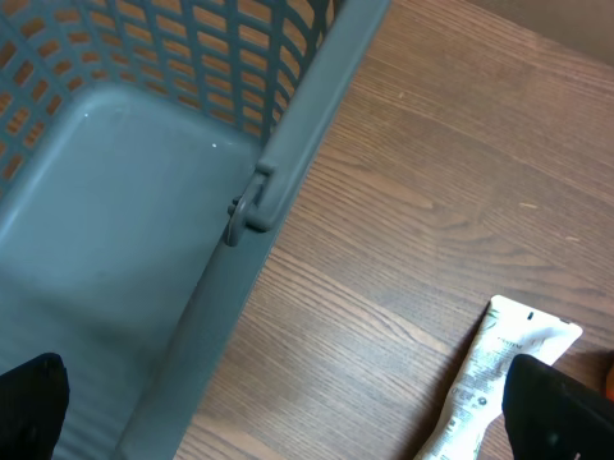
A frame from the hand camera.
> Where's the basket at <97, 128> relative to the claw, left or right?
left
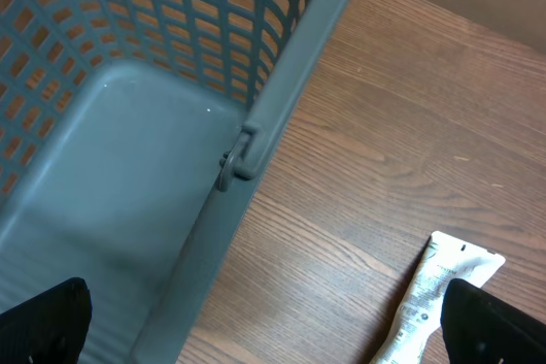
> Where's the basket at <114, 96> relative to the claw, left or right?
left
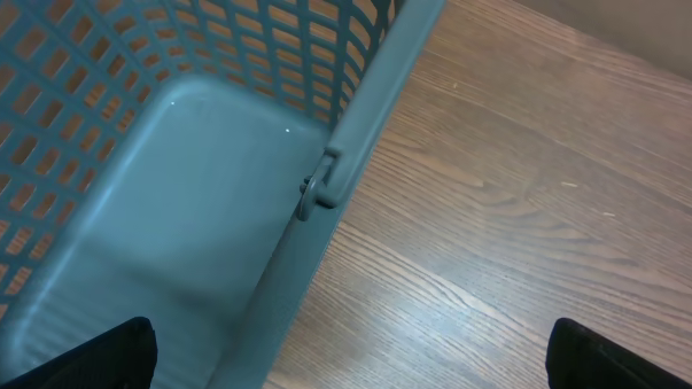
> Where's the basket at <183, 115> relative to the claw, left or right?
left
